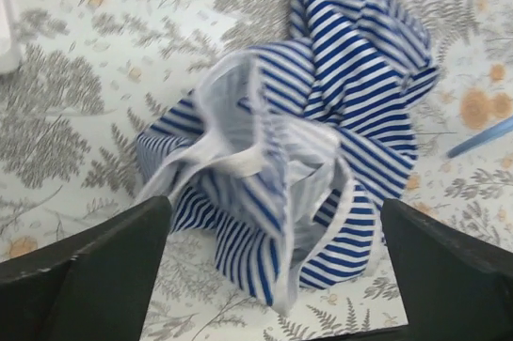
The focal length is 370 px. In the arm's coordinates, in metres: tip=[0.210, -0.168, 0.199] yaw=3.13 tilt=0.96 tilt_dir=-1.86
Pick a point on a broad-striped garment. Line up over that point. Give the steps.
Broad-striped garment: pixel (268, 174)
Going straight down, the gripper lands at: (201, 189)
Error right in the picture ≈ 0.017 m
Error up in the picture ≈ 0.013 m
Picture right, in the arm's axes = (cos(yaw), sin(yaw)) = (cos(3.13), sin(3.13)) = (-1.000, 0.012)
Picture up, in the arm's axes = (-sin(yaw), cos(yaw)) = (-0.012, -1.000)
Move = error right × picture right + error up × picture up = 0.017 × (-1.000, 0.012) + 0.013 × (-0.012, -1.000) = (-0.017, -0.013) m
New position = tip + move = (0.210, -0.168) + (-0.017, -0.013) = (0.193, -0.181) m
Distance to move = √((-0.017)² + (-0.013)²) = 0.021 m
Lined up before moving (within 0.02 m)? 0.021 ≥ 0.02, so no
